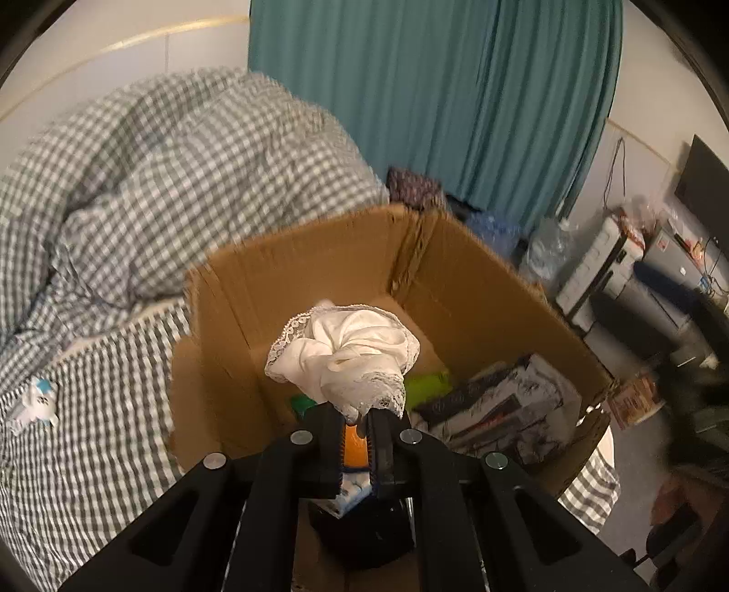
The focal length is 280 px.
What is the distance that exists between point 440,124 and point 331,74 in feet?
3.000

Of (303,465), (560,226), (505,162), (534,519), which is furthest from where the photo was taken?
(505,162)

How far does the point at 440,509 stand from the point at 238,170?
39.7 centimetres

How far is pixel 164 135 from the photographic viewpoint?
0.908 feet

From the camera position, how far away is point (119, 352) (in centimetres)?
29.8

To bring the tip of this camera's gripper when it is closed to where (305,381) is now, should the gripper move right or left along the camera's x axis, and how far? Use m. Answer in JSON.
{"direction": "left", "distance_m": 0.020}

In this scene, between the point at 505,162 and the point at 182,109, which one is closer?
the point at 182,109

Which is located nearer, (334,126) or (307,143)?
(307,143)

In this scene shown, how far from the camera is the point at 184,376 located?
150 millimetres

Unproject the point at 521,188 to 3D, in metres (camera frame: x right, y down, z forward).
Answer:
(1.198, -0.887, 1.614)

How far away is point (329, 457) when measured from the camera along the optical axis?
7.2 cm

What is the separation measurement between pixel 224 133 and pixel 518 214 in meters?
2.059

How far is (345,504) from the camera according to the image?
0.535ft

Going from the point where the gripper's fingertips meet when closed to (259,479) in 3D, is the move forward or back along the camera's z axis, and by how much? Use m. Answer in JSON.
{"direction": "back", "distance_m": 0.073}

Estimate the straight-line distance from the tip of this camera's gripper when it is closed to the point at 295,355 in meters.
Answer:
0.033

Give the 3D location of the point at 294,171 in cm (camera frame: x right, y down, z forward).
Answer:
(-8.9, -20.8, 37.3)

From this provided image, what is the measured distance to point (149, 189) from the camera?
9.97 inches

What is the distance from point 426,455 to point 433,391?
0.206 meters

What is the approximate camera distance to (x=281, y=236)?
0.238 metres

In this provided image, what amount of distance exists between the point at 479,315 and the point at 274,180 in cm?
32.7

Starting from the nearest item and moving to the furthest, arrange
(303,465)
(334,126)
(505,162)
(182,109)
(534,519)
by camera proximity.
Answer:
(534,519), (303,465), (182,109), (334,126), (505,162)

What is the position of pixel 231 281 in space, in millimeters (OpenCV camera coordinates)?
(-113, -28, 241)

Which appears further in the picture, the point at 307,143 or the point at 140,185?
the point at 307,143

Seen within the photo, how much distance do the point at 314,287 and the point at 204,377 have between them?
0.588ft

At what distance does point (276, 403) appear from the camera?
28.3 cm

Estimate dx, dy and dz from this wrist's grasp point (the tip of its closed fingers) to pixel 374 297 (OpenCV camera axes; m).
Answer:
(0.028, -0.055, 0.251)

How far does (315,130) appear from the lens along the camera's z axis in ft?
1.310
